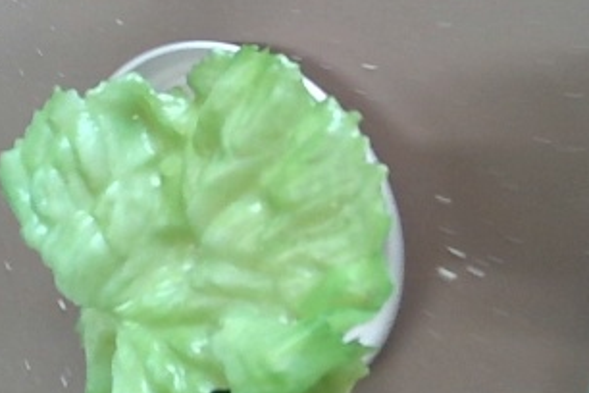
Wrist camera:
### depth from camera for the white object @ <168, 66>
About 37.8 centimeters

